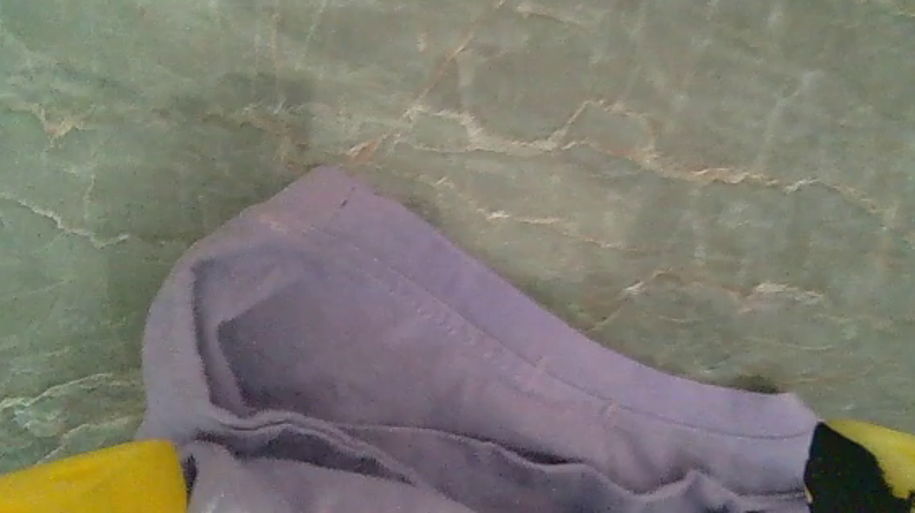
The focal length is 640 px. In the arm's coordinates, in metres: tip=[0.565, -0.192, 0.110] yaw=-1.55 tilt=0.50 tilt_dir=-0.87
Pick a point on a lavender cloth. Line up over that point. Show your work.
Lavender cloth: pixel (402, 437)
Spot straight below the gripper: (368, 307)
Offset right in the image ≈ 0.008 m
Offset up in the image ≈ -0.039 m
Image right, in the arm's axes = (cos(yaw), sin(yaw)) = (cos(-1.55), sin(-1.55)) = (0.021, -1.000)
Image up, in the arm's axes = (-sin(yaw), cos(yaw)) = (1.000, 0.021)
Move = offset right · image right + offset up · image up = 0.008 · (0.021, -1.000) + (-0.039) · (1.000, 0.021) = (-0.039, -0.009) m
Goal = tip + move = (0.565, -0.192) + (-0.039, -0.009) = (0.526, -0.201) m
Length of the move = √((-0.039)² + (-0.009)²) = 0.040 m
Already lined up (within 0.02 m)? 0.040 ≥ 0.02, so no
